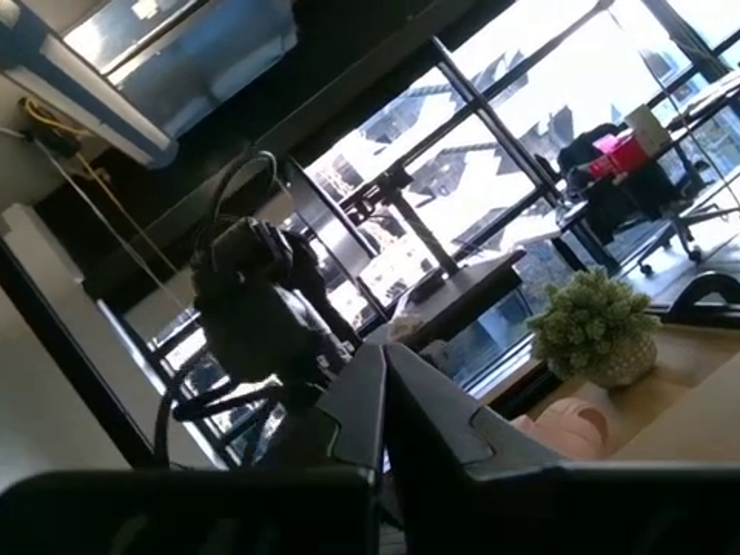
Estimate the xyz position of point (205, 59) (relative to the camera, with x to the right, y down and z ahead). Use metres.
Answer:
(-1.002, -1.328, 2.973)

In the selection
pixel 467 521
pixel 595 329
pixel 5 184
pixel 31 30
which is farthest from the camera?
pixel 5 184

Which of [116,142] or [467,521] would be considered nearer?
[467,521]

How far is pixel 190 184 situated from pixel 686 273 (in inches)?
132.12

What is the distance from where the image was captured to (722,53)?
3.556 m

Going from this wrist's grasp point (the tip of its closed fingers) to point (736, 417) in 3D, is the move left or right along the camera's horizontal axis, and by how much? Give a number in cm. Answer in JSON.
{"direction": "right", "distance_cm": 16.0}

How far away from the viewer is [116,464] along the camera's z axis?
350.7cm

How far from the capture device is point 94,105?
193.3 cm

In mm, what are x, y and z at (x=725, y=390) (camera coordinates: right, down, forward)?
(173, 55, 253)

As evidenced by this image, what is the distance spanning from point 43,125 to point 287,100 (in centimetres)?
162.5

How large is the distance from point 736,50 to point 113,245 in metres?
4.671

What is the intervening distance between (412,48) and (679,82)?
6.137 feet

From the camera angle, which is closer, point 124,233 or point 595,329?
point 595,329

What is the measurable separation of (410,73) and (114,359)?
301.4 cm

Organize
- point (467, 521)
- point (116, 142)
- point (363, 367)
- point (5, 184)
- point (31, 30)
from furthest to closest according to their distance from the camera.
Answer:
1. point (5, 184)
2. point (116, 142)
3. point (31, 30)
4. point (363, 367)
5. point (467, 521)

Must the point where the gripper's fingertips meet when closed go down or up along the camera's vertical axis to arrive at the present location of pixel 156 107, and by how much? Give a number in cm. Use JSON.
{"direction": "up", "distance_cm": 109.1}

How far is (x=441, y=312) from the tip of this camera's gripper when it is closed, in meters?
1.031

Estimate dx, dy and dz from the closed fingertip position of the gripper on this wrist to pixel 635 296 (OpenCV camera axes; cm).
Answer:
(31.3, 0.5, 50.6)

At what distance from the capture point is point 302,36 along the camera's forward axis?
3.613 meters

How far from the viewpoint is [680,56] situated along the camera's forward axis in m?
3.597

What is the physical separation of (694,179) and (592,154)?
3.466ft

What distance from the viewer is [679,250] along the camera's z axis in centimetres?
334.2

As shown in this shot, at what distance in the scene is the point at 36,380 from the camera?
347.0cm

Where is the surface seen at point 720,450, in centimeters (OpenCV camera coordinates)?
(15.0, 7.4, 22.2)

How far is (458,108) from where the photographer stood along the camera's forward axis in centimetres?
364.4

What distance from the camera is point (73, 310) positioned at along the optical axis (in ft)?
11.626

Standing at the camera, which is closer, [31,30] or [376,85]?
[31,30]
